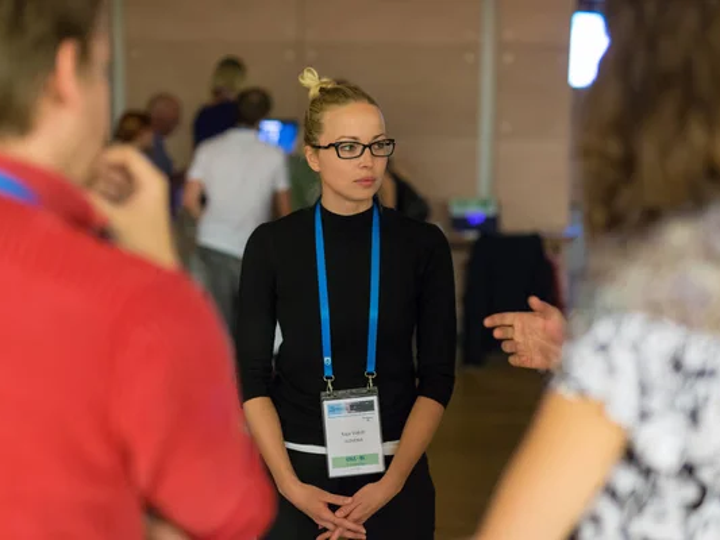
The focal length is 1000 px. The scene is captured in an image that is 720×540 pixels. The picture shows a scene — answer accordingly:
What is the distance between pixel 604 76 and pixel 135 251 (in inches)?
20.9

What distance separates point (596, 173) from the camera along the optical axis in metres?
1.10

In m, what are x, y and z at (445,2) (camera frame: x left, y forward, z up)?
(-0.65, 7.63, 2.05)

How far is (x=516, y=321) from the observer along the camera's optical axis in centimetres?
182

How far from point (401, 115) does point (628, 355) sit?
266 inches

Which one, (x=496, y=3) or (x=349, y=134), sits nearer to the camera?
(x=349, y=134)

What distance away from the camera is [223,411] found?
36.8 inches

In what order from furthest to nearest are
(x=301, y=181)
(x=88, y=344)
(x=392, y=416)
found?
(x=301, y=181), (x=392, y=416), (x=88, y=344)

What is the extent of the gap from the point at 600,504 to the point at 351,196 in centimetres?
121

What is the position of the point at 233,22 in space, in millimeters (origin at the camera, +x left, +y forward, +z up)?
(973, 7648, 1899)

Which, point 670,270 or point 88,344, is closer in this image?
point 88,344

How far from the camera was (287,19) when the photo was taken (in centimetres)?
766

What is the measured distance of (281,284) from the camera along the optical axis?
7.15 ft

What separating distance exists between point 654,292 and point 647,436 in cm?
15

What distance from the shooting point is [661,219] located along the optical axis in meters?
1.07

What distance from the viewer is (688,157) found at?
3.37 ft

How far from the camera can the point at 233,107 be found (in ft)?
18.8

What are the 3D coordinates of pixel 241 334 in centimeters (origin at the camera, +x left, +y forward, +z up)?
(26, 222, -14)

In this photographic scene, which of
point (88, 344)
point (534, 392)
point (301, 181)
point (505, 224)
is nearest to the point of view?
point (88, 344)

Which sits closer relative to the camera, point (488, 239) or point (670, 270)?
point (670, 270)

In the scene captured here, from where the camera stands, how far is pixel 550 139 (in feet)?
25.6

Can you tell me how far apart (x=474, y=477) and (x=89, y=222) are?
3.99m

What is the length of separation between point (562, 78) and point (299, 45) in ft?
6.71
